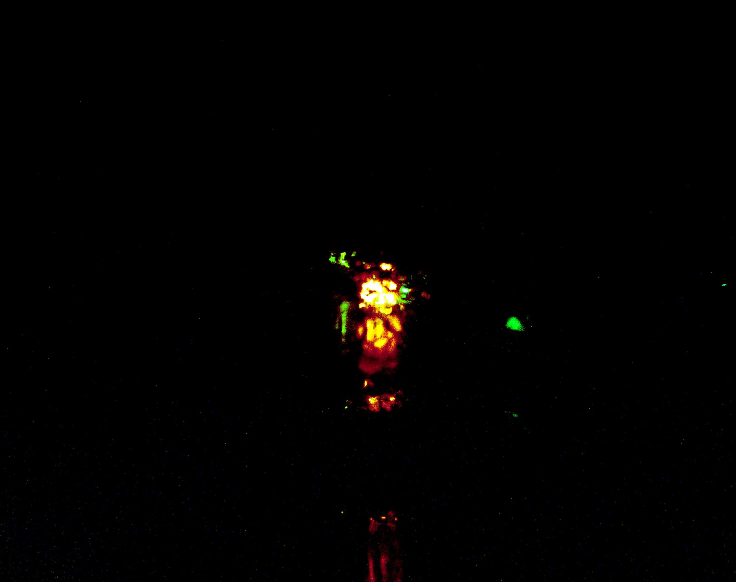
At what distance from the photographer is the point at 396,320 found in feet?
44.4

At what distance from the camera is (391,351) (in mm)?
6909

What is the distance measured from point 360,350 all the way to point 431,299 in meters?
22.2

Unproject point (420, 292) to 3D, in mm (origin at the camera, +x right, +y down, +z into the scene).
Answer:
(7887, 529, 46262)

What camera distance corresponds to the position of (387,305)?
17.6 meters

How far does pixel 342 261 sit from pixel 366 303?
32.8m

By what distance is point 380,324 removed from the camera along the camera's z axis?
1760 centimetres

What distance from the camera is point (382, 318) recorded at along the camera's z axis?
17709mm

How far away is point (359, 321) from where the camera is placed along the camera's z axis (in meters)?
13.0

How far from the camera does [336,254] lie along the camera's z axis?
1766 inches

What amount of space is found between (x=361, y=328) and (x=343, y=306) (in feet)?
127

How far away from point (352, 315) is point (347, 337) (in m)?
7.33

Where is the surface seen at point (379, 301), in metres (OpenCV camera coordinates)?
(0.40, 0.80, 17.64)

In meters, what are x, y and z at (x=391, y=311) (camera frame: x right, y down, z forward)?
(1.17, 1.41, 17.75)

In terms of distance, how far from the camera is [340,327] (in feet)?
35.7

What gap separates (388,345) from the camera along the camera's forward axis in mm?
7620
